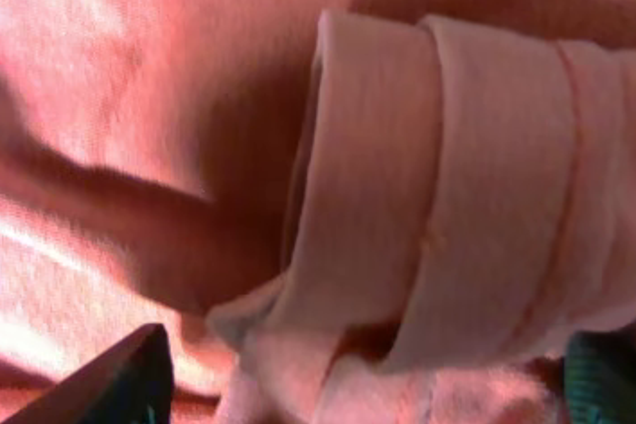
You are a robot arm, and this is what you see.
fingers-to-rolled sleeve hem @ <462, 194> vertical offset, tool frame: Up: 4 centimetres
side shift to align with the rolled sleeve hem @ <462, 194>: Right: 1 centimetre
